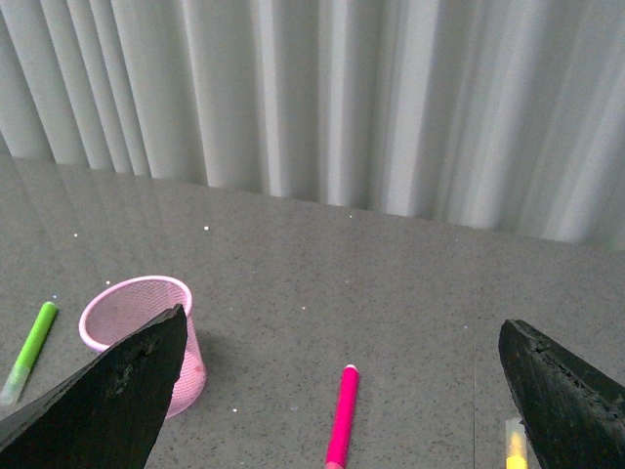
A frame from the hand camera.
Question: Which direction, left or right, should a viewer glance to move from the yellow marker seen at x=513, y=427 over to the cup seen at x=133, y=302 in this picture?
Options: left | right
Answer: left

Question: Which vertical rule-of-thirds line is the yellow marker seen at x=513, y=427 farther from: left or right?
Options: left | right
Answer: left

Question: If the photo is flipped horizontally, on which side of the cup seen at x=133, y=302 would the pink pen seen at x=339, y=440 appear: right or left?
Options: right | left
Answer: left

Question: If this photo were rotated 180 degrees, which side of the green marker seen at x=33, y=344 would the pink pen seen at x=339, y=440 be on: right or left?
Options: right | left
Answer: left

Question: Which sideways error, right or left from the camera's view, does the gripper have when the green marker seen at x=33, y=344 is the reference?
Options: left | right
Answer: right

